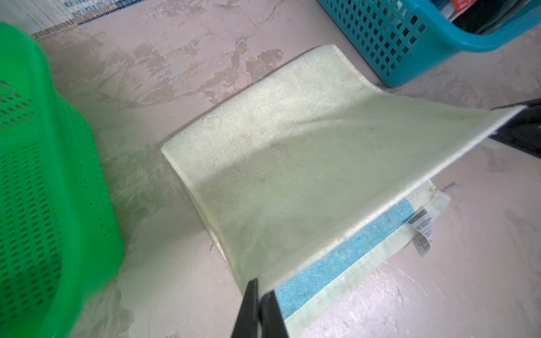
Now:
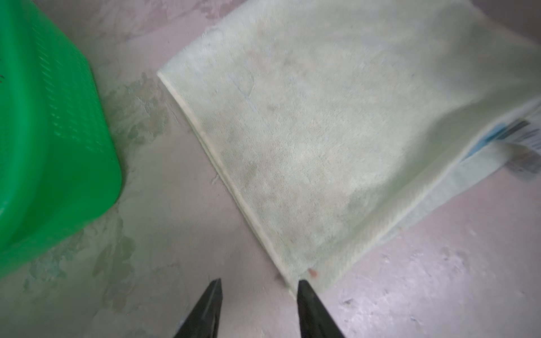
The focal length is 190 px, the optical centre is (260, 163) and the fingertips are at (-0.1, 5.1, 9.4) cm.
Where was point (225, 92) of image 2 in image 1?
[221, 166]
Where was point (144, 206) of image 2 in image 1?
[144, 277]
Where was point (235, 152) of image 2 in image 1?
[231, 220]
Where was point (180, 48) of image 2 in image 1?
[184, 126]
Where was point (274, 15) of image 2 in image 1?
[261, 106]
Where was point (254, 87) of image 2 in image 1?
[246, 162]
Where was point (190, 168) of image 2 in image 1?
[190, 239]
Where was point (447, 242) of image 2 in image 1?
[386, 311]
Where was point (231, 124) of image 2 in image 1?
[227, 194]
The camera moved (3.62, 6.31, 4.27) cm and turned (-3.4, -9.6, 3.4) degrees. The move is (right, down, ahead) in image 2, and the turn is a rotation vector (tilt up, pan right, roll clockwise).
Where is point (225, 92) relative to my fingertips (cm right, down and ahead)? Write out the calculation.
In image 1: (221, 166)
Lens distortion: small
Corrected for the turn = (221, 166) rotated by (3.4, 9.6, -3.4) degrees = (253, 156)
Shift in y = 156 - 92 = 64 px
Pixels from centre = 156 - 163 = -7 px
Depth = (focal length · move down - pixels from centre · move ahead) / shift = (190 · 6.31 - (-7) · 4.27) / 64 = (1198.9 - (-29.89)) / 64 = 1228.79 / 64 = 19.2 cm
Right of the camera ≈ -3.5 cm
Down from the camera ≈ -6.7 cm
Offset = (right, down, depth) - fingertips = (-3.5, -6.7, 19.2) - (-0.1, 5.1, 9.4) = (-3.4, -11.8, 9.8) cm
Would closing now pinch that exact spot? no
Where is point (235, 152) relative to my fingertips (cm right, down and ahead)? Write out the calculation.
In image 1: (231, 220)
Lens distortion: small, but non-square pixels can throw off triangulation
Depth ≈ 17.7 cm
Right of the camera = (x - centre x) · depth / focal length = (235 - 260) · 17.7 / 190 = -2.3 cm
Down from the camera = (y - centre y) · depth / focal length = (152 - 163) · 17.7 / 190 = -1.0 cm
Offset = (right, down, depth) - fingertips = (-2.3, -1.0, 17.7) - (-0.1, 5.1, 9.4) = (-2.2, -6.1, 8.3) cm
Would closing now pinch that exact spot? no
